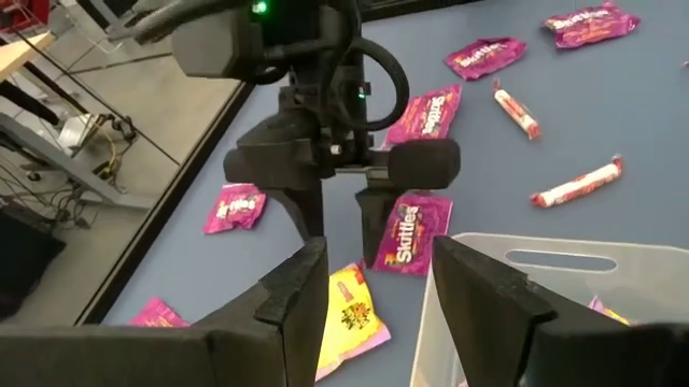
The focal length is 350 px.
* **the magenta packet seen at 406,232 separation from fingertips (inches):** 8
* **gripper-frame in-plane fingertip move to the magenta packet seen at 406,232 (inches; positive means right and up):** [2, -3]
